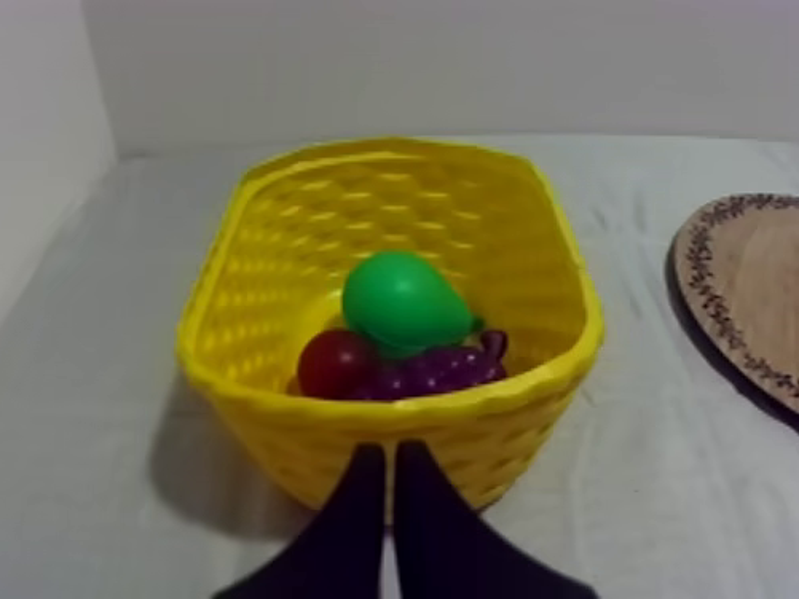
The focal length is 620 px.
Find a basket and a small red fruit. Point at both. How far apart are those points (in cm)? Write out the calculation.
Basket: pixel (543, 239), depth ≈ 32.5 cm
Small red fruit: pixel (334, 362), depth ≈ 32.2 cm
Gap in the image plane ≈ 13.0 cm
Depth gap = 32.5 − 32.2 = 0.3 cm
Distance = √(gap in the image plane² + depth gap²) = √(13.0² + 0.3²) = 13.0 cm
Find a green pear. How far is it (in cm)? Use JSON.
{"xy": [402, 300], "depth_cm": 32.9}
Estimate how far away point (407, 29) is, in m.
0.574
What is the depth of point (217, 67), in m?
0.604
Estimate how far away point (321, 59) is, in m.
0.596
